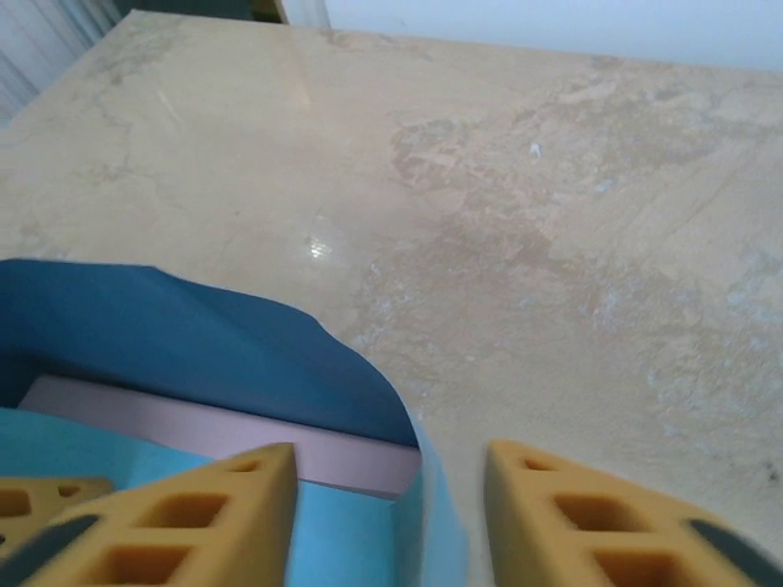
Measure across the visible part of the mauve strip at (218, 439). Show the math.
Physical span ≈ 1.5 cm
Edges: (215, 457), (225, 410)
Apparent span = √((225 - 215)² + (457 - 410)²) = 48 px
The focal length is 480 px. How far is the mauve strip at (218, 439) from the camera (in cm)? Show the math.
Depth = focal length · physical span / apparent span = 480 · 1.5 / 48 = 15.0 cm
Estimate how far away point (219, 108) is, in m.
0.490
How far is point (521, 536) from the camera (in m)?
0.068
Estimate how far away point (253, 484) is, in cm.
7.4
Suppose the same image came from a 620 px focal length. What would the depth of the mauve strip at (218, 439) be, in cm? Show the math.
Depth = focal length · physical span / apparent span = 620 · 1.5 / 48 = 19.4 cm
